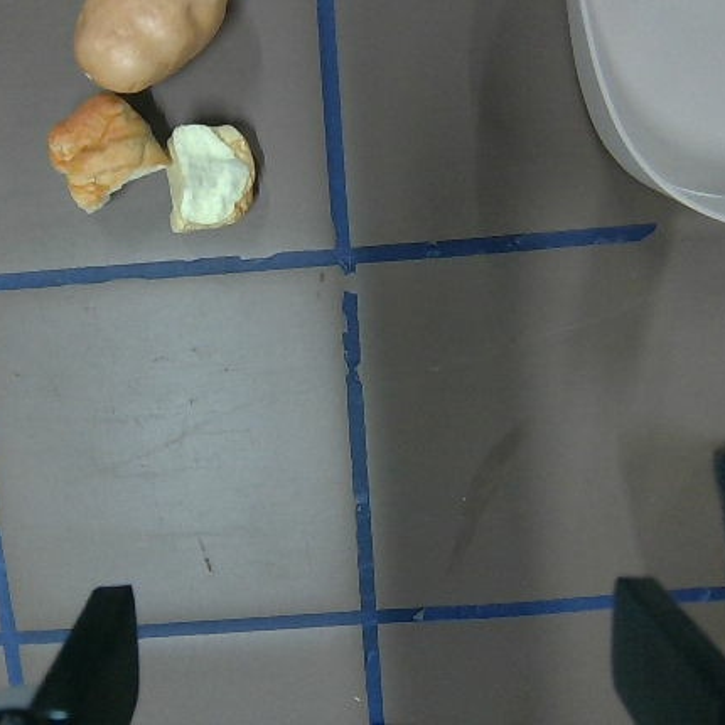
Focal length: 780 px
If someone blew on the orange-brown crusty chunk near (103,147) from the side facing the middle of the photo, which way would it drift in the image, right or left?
left

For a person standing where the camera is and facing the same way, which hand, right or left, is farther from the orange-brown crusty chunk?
right

